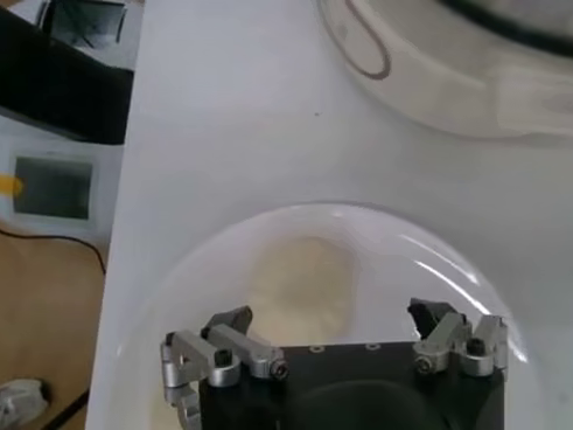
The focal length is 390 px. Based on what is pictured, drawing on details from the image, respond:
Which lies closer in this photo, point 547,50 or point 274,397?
point 274,397

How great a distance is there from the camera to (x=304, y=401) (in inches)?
5.17

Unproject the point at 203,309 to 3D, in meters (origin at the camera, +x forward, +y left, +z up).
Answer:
(0.290, 0.061, -0.070)

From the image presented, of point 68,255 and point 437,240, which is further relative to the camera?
point 68,255

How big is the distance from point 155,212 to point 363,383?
233 millimetres

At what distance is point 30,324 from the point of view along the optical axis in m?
1.011

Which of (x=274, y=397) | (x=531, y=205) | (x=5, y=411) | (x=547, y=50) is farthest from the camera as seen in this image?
(x=5, y=411)

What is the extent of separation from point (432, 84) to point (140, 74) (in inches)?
9.41

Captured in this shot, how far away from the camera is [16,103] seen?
26.50 inches

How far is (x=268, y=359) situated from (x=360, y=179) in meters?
0.199

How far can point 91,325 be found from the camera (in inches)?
39.44

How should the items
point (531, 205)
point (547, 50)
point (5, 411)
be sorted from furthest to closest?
point (5, 411)
point (531, 205)
point (547, 50)

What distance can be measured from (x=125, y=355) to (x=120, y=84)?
685mm

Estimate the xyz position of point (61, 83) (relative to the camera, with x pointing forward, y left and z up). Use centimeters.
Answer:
(71.8, 40.4, 23.6)

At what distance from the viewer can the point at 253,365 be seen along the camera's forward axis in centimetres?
14.8

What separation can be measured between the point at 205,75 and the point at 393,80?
16.0 centimetres

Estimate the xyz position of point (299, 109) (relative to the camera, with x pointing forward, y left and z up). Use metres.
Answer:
(0.324, -0.011, 0.089)

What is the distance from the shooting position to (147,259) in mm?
313

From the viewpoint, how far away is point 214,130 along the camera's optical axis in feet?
1.066

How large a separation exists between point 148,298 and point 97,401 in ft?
0.278

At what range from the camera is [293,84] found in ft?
1.074

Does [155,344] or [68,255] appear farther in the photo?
[68,255]

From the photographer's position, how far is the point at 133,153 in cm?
32.6
